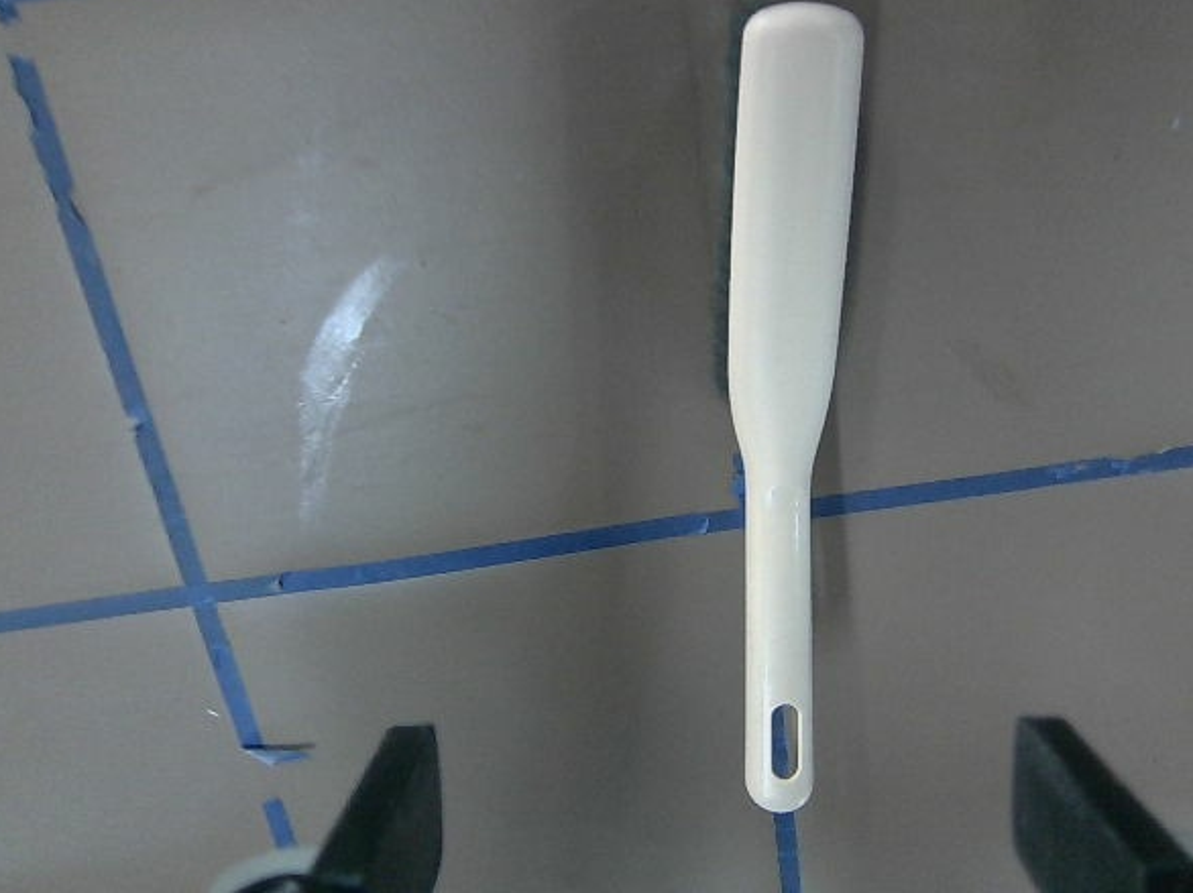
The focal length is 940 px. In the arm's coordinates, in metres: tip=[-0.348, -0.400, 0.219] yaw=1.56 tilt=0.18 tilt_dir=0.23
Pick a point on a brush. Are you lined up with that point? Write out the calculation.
Brush: at (801, 49)
Going straight down, the gripper lands at: (655, 384)
Offset right in the image ~ 0.045 m
Offset up in the image ~ 0.122 m
Image right, in the arm's axes = (cos(yaw), sin(yaw)) = (cos(1.56), sin(1.56)) = (0.011, 1.000)
Image up, in the arm's axes = (-sin(yaw), cos(yaw)) = (-1.000, 0.011)
Move = offset right * image right + offset up * image up = 0.045 * (0.011, 1.000) + 0.122 * (-1.000, 0.011) = (-0.122, 0.046) m
Goal = tip + move = (-0.348, -0.400) + (-0.122, 0.046) = (-0.470, -0.354) m
Length of the move = sqrt((-0.122)**2 + 0.046**2) = 0.130 m
Lined up (within 0.02 m)? 0.130 >= 0.02, so no
